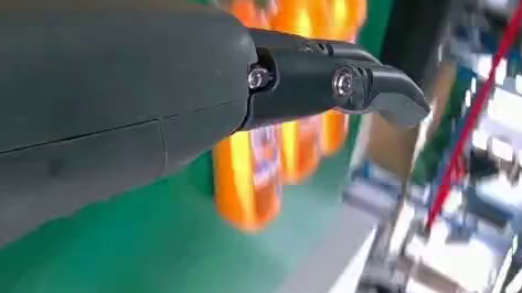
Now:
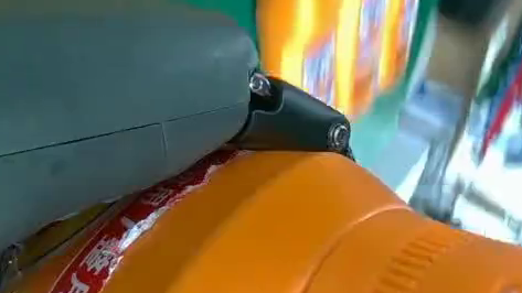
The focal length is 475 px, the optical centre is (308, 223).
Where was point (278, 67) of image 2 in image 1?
hidden
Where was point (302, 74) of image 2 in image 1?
[250, 136]
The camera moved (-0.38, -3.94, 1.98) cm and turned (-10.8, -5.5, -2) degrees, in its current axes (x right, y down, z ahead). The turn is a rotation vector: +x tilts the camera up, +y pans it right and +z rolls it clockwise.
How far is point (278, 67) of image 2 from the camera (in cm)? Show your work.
Same point in image 1: hidden, so can't triangulate
Depth ≈ 43.9 cm
